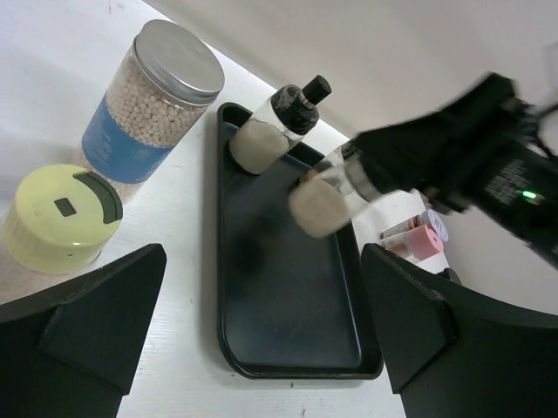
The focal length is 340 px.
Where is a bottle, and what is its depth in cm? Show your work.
Pixel: (288, 115)
Opposite edges: (238, 163), (325, 81)
Apparent span = sqrt((325 - 238)^2 + (163 - 81)^2) = 120 px
True span: about 14.2 cm
Distance from the camera = focal length * true span / apparent span = 340 * 14.2 / 120 = 40.2 cm
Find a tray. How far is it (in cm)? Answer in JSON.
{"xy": [295, 313], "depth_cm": 38.2}
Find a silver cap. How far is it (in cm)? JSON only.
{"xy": [177, 61], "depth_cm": 20.5}
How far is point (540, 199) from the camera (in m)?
0.227
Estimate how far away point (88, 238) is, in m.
0.161
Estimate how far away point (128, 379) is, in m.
0.115
